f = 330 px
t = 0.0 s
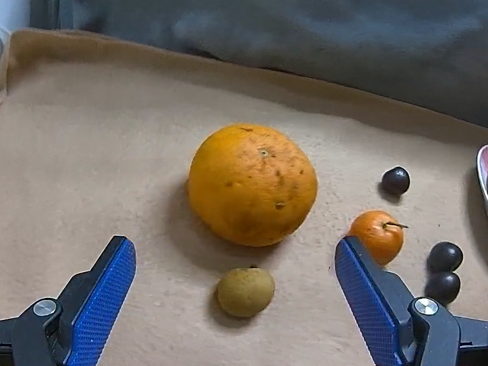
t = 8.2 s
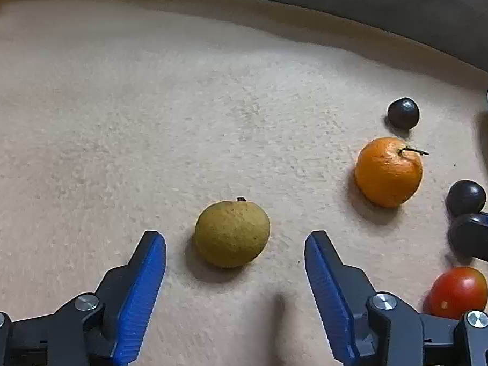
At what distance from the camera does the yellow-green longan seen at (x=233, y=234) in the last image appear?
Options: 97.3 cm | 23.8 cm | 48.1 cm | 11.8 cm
11.8 cm
